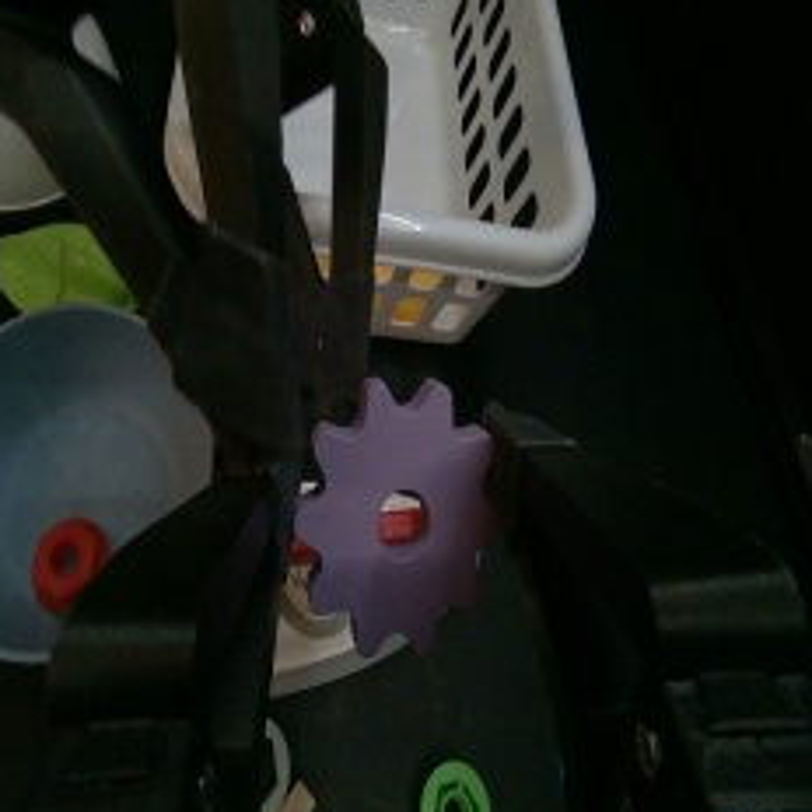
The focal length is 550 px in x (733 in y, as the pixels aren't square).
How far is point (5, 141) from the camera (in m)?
0.33
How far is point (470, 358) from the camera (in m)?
0.35
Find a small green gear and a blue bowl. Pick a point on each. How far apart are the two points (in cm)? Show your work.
Small green gear: at (446, 792), depth ≈ 25.0 cm
Blue bowl: at (57, 456), depth ≈ 27.0 cm
Gap across the image ≈ 22.1 cm
Depth gap = 27.0 − 25.0 = 2.0 cm
Distance = √(gap across the image² + depth gap²) = √(22.1² + 2.0²) = 22.2 cm
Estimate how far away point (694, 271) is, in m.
0.43
